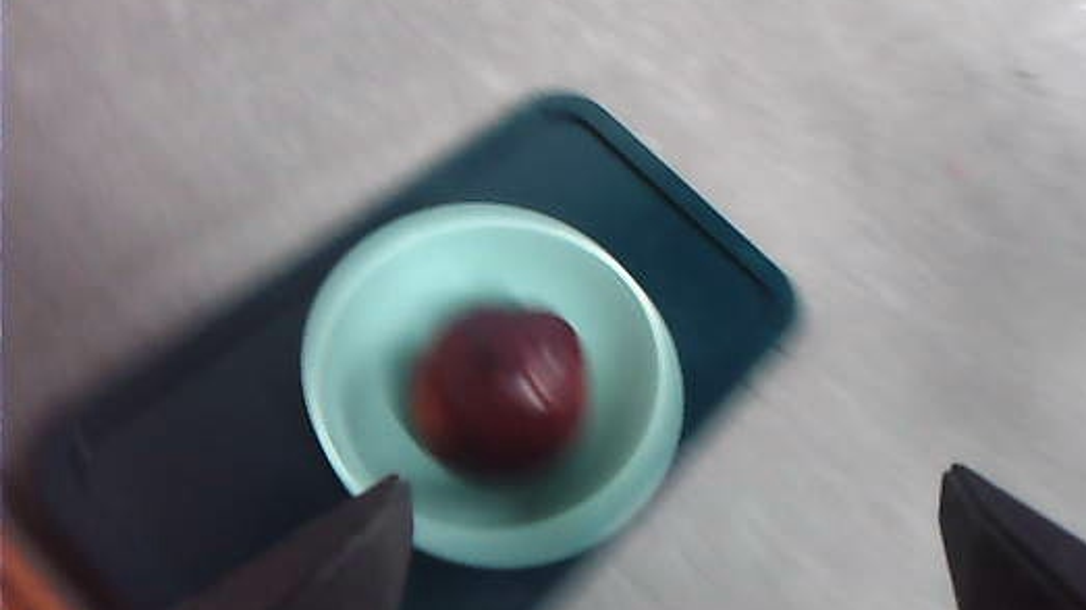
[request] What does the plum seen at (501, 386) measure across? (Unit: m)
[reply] I'd put it at 0.062 metres.
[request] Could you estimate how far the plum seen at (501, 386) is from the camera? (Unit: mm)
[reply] Around 319 millimetres.
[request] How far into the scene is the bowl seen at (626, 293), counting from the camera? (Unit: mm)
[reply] The camera is 353 millimetres from the bowl seen at (626, 293).
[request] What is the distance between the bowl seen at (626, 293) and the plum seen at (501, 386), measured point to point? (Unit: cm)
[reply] About 6.1 centimetres.
